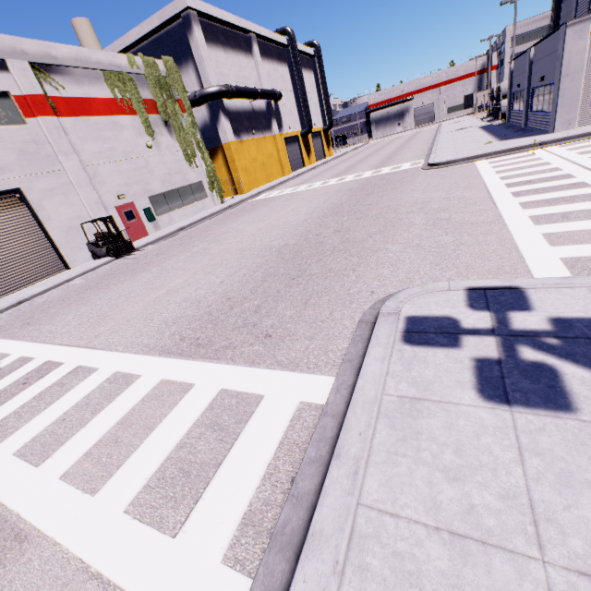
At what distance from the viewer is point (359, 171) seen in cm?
2569

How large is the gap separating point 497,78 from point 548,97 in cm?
8629

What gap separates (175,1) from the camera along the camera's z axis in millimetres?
24078

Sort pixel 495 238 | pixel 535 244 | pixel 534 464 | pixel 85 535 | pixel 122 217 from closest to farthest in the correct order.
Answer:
1. pixel 534 464
2. pixel 85 535
3. pixel 535 244
4. pixel 495 238
5. pixel 122 217

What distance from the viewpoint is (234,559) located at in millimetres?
2639

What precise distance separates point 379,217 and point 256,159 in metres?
26.6

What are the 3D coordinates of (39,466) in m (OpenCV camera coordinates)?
(-3.66, 2.45, 4.22)

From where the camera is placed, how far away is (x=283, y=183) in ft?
108

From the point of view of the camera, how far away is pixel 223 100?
91.8 feet

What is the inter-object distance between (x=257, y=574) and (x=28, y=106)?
21849 mm

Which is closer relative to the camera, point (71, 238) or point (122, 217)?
point (71, 238)

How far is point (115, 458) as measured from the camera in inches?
158

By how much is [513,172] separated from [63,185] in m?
22.3

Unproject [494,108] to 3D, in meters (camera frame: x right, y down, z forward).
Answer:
(26.01, -24.44, 38.62)

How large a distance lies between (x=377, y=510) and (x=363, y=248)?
7.13m

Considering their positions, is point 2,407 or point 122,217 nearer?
point 2,407

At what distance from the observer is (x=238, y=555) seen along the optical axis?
2654mm

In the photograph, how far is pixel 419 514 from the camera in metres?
2.36

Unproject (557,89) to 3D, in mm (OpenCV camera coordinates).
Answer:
(13995, -11033, 15797)

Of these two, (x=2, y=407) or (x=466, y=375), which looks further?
(x=2, y=407)

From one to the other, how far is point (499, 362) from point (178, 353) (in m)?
5.45

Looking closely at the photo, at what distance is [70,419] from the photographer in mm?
5000

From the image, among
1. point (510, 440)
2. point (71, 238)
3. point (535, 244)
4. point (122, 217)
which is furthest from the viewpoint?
point (122, 217)
